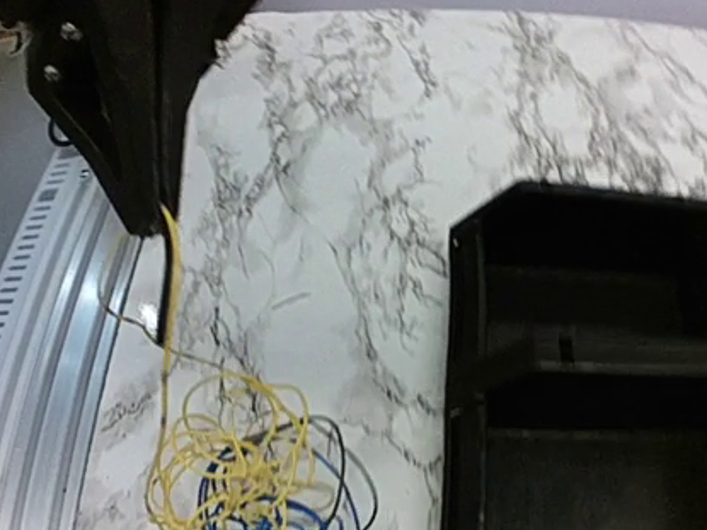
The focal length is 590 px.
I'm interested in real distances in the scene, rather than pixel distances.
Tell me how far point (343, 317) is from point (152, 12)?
0.263 metres

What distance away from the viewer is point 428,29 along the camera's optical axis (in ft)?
2.018

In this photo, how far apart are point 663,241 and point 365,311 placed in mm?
207

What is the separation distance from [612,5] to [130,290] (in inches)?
27.16

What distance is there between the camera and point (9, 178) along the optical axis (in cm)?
50.4

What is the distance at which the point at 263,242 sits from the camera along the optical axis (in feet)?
1.407

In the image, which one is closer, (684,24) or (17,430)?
(17,430)

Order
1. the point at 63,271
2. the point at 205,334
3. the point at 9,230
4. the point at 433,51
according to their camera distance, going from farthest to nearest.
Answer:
the point at 433,51 → the point at 9,230 → the point at 63,271 → the point at 205,334

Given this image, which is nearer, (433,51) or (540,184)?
(540,184)

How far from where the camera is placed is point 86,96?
0.166 m

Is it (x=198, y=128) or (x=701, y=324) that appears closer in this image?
(x=701, y=324)

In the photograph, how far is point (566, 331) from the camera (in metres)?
0.368

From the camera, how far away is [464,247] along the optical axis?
1.203 ft

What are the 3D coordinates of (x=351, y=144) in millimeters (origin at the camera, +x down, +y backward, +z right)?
(-103, -493, -2)

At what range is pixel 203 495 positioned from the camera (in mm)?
312

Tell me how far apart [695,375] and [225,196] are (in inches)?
14.12

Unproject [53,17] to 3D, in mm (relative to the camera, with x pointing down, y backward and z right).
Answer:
(-74, -150, -90)

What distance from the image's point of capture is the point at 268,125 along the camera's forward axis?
0.517 metres

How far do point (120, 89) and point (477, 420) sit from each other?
0.229 metres

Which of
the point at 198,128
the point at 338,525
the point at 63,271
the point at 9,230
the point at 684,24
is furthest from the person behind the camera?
the point at 684,24

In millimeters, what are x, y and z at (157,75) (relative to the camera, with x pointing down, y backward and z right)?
(-51, -148, -53)

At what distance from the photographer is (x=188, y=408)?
0.348 meters

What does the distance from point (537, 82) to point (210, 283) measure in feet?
1.210
